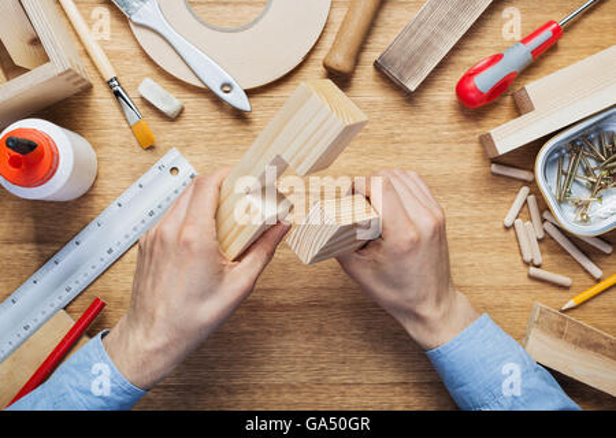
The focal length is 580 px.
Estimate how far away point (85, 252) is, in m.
0.55
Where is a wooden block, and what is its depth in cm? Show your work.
Location: (282, 149)
Opposite edges: (219, 242), (341, 92)
Span in the image = sqrt((341 - 219)**2 + (242 - 92)**2) = 193 px
Physical span ~ 12.6 cm
Depth = focal length * physical span / span in the image = 580 * 12.6 / 193 = 37.9 cm
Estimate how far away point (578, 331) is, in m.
0.54
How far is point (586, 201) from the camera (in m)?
0.54
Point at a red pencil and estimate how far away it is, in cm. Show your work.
Location: (62, 349)
Opposite edges: (7, 407), (101, 300)
Span in the image = sqrt((101 - 7)**2 + (407 - 300)**2) = 142 px
Physical span ~ 12.9 cm
Depth = focal length * physical span / span in the image = 580 * 12.9 / 142 = 52.7 cm
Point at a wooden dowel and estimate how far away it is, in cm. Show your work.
Location: (583, 238)
Opposite edges: (544, 214), (612, 251)
Span in the image = sqrt((612 - 544)**2 + (251 - 214)**2) = 77 px
Physical span ~ 7.5 cm
Depth = focal length * physical span / span in the image = 580 * 7.5 / 77 = 56.5 cm
